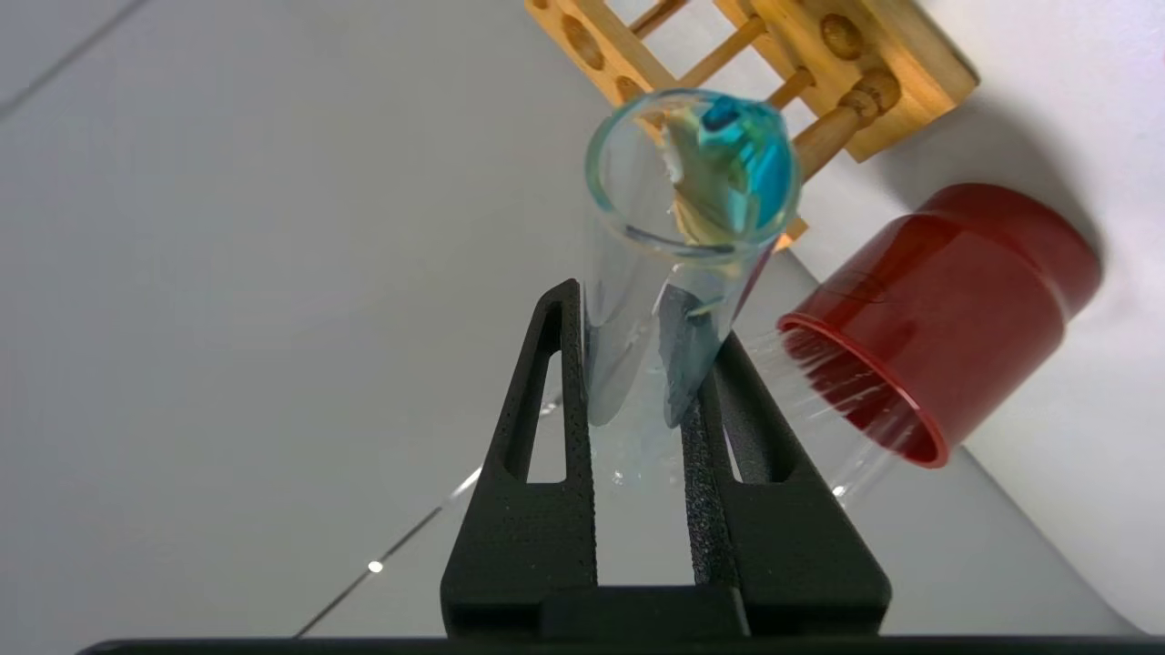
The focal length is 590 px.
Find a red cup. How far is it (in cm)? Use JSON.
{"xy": [948, 306], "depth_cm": 20.8}
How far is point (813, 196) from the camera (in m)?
0.344
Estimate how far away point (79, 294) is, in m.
0.399
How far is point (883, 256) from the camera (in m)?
0.230
